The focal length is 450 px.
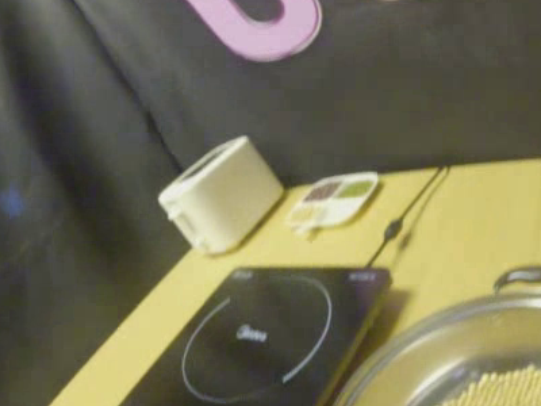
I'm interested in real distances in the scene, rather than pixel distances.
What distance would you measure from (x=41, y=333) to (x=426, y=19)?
3.267ft

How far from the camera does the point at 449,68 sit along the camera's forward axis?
22.36 inches

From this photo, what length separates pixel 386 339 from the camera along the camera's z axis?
0.421 m

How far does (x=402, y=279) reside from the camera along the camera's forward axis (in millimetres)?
500

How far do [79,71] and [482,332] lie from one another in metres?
0.867

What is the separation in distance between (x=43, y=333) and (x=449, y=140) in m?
0.926

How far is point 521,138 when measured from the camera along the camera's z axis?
580 millimetres

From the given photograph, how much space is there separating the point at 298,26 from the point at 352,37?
0.291 feet

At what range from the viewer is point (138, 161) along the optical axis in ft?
3.035

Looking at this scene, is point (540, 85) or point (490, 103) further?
point (490, 103)

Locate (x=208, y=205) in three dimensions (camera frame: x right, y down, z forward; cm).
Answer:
(-10.0, 0.2, 70.6)

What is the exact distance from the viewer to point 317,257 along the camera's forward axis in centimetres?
62.4

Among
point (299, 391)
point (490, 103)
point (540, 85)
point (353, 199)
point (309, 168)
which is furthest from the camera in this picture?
point (309, 168)

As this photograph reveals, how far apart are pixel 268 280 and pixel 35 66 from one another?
29.02 inches

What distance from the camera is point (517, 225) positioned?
0.485 meters

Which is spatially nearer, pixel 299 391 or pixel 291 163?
pixel 299 391

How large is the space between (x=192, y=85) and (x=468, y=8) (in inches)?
19.89

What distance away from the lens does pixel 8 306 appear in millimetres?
809

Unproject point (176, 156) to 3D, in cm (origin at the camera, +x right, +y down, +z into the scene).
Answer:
(-19.7, -11.6, 90.0)

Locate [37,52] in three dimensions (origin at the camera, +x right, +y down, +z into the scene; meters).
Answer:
(-0.488, -0.388, 0.781)

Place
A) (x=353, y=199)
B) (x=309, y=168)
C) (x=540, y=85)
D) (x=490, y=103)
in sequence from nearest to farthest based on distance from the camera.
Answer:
(x=540, y=85) < (x=490, y=103) < (x=353, y=199) < (x=309, y=168)

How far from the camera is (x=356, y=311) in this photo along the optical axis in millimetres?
401

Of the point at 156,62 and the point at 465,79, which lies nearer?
the point at 465,79
